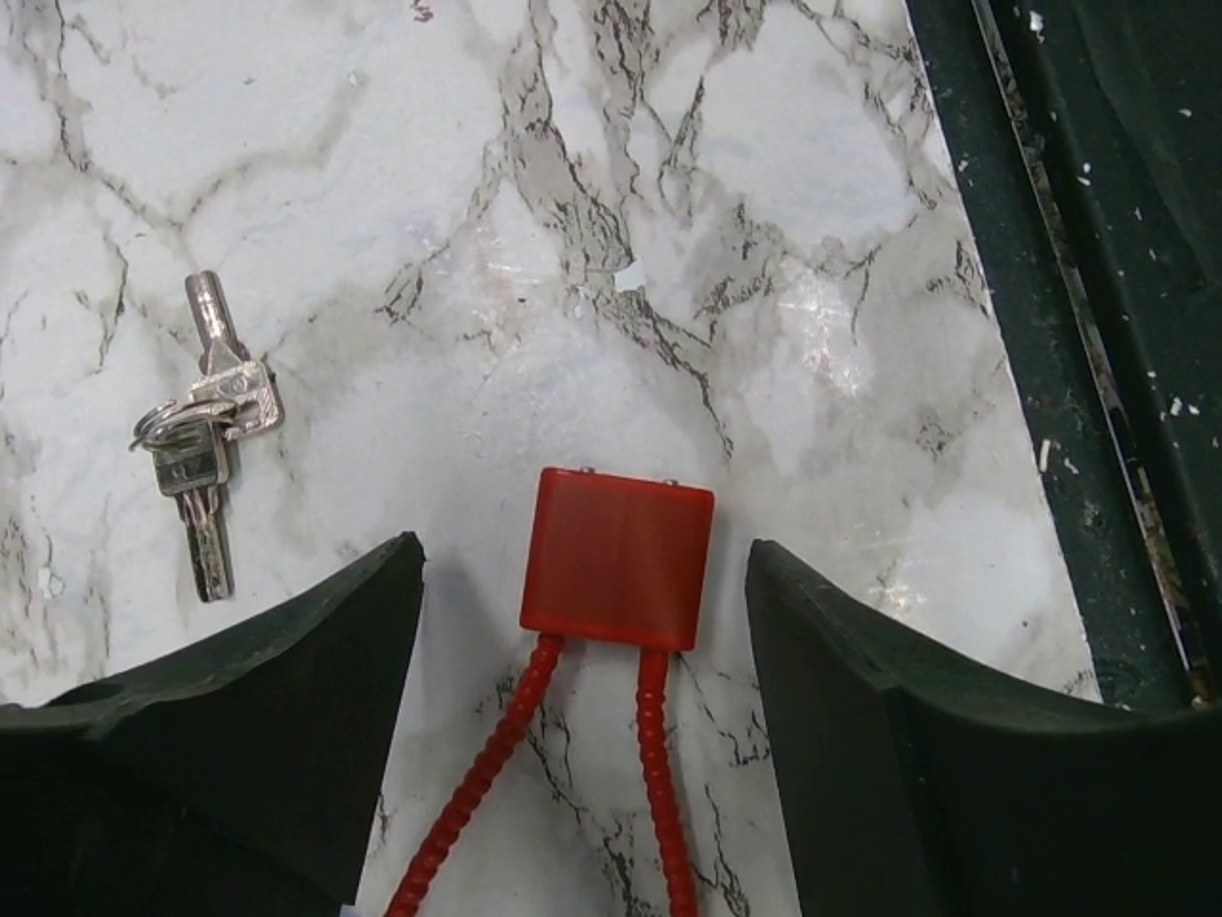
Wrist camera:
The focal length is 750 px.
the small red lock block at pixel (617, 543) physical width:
3cm
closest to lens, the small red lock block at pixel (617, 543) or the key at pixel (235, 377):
the small red lock block
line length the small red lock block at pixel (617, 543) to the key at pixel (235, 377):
10cm
